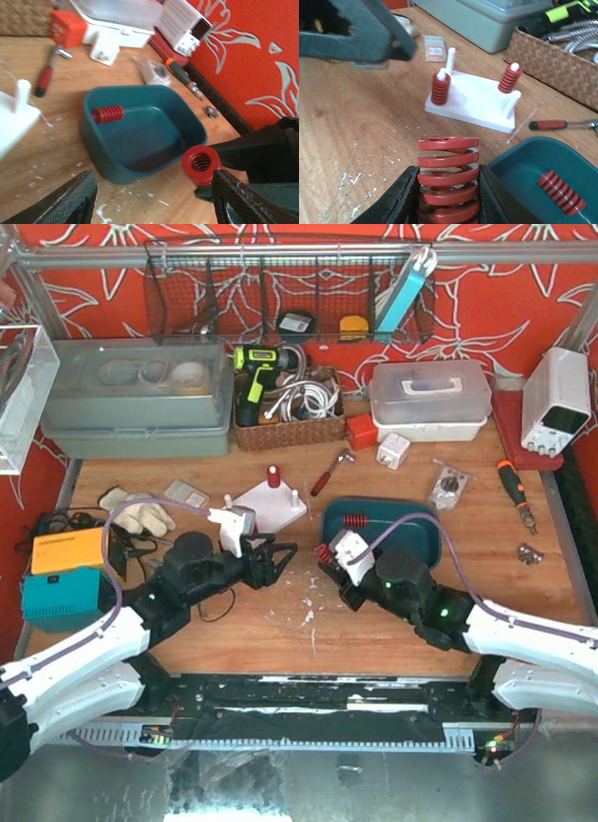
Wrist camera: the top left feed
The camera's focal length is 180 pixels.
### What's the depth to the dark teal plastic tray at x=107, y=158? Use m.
0.236 m.

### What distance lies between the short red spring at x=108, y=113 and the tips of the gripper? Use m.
0.243 m.

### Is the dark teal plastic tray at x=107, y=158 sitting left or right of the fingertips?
Left.

